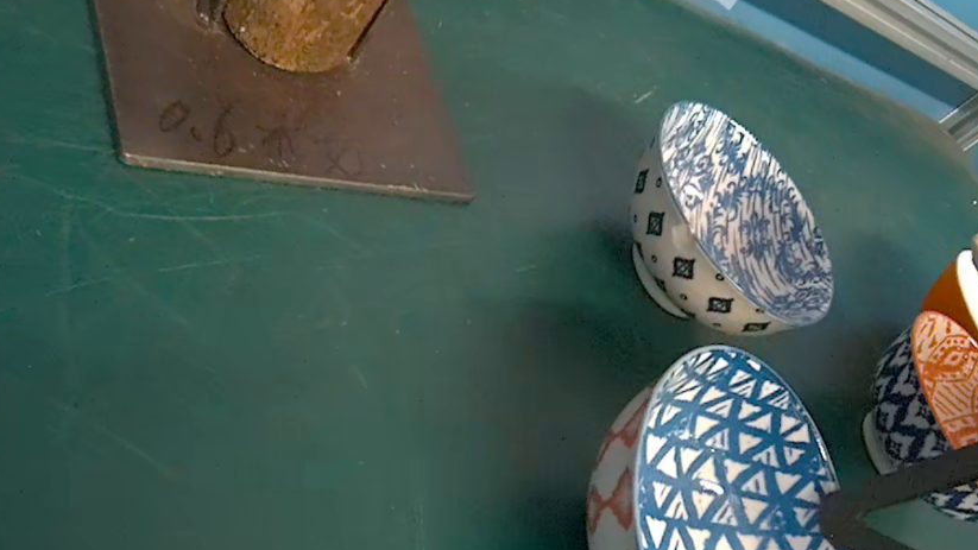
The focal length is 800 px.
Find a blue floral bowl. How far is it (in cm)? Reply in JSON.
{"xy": [739, 219], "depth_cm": 41.5}
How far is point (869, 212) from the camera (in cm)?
58.5
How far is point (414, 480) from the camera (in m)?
0.259
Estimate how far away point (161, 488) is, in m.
0.213
